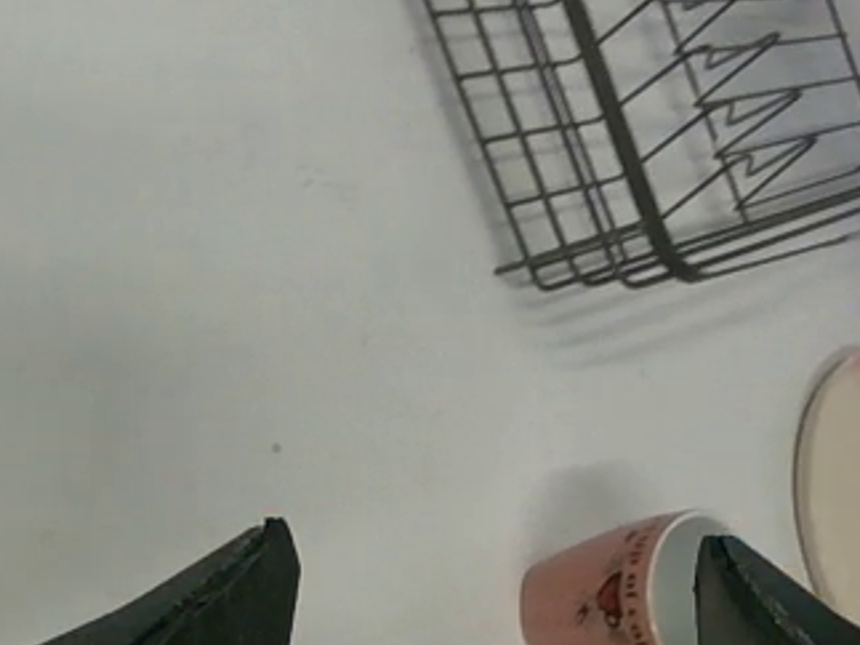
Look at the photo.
Operator: If I flick the cup at [605, 606] sideways toward whichever left-or-right border of the image is closest, does it go left or right?
Robot: right
Operator: If the cup at [605, 606] were dragged vertically to the bottom of the photo, would the bottom-left quarter contain it?
Robot: no
